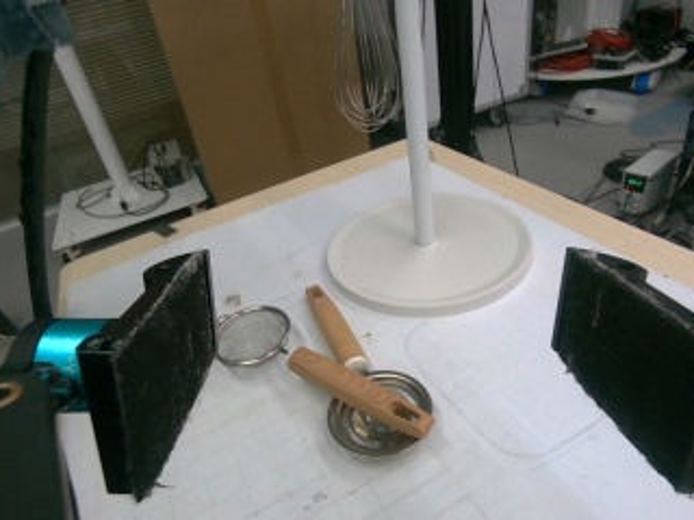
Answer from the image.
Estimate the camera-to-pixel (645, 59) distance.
2.5 meters, roughly.
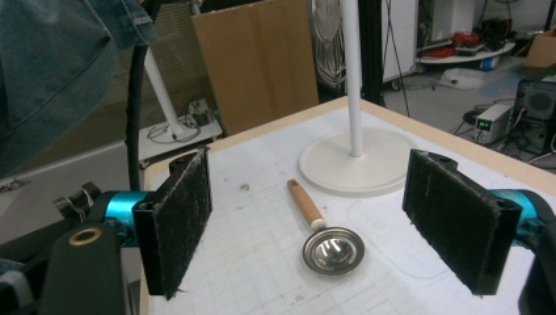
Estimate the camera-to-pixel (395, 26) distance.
2.3 meters, roughly.
